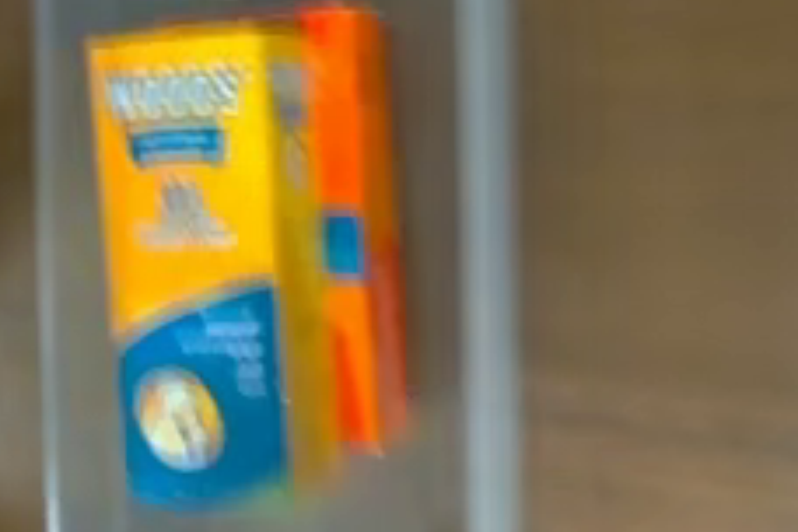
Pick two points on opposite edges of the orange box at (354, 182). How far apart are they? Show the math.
Real size ≈ 14.7 cm
Edges: (339, 6), (377, 449)
Size in pixels = √((377 − 339)² + (449 − 6)²) = 445 px
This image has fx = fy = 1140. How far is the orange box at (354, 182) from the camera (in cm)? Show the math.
Depth = focal length × real size / size in pixels = 1140 × 14.7 / 445 = 37.7 cm
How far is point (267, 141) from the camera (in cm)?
33.0
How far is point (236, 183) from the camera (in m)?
0.332
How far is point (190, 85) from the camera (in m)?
0.334
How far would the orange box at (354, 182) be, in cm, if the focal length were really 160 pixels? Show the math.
Depth = focal length × real size / size in pixels = 160 × 14.7 / 445 = 5.3 cm
